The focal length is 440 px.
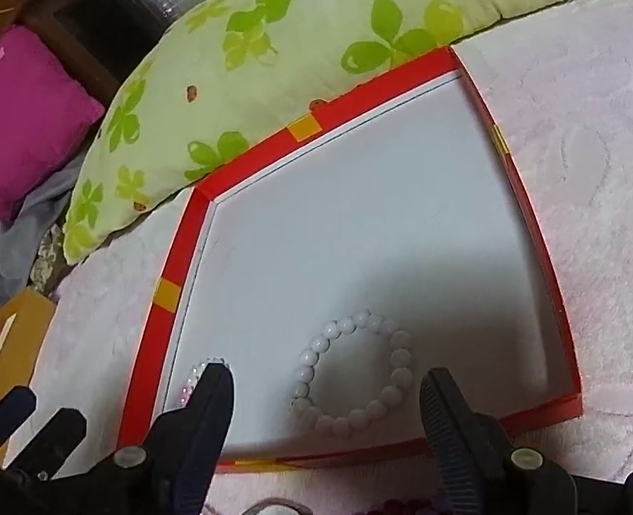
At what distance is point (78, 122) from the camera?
0.751 metres

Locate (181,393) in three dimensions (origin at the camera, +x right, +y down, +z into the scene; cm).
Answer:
(-9.3, 9.4, 28.1)

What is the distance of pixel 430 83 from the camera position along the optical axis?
31.0cm

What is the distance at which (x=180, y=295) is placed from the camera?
0.344 m

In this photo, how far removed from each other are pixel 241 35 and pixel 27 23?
0.723 meters

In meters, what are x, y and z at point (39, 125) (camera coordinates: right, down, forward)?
(-0.563, -0.269, 0.726)

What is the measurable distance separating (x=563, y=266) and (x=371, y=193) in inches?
5.45

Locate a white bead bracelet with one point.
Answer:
[306, 379]

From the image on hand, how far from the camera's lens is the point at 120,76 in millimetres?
923

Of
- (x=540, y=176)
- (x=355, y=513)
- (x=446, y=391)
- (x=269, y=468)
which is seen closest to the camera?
(x=446, y=391)

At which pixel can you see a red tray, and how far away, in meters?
(384, 233), 0.255 meters

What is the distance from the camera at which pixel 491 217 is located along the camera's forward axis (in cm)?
21.5

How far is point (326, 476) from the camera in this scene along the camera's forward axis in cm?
18.9

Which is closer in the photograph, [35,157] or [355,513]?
[355,513]

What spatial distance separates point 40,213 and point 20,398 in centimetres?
65.6

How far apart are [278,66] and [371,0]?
0.112 meters

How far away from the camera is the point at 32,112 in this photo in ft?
2.359

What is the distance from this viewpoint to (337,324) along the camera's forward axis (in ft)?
0.769

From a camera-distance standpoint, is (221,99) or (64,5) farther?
(64,5)
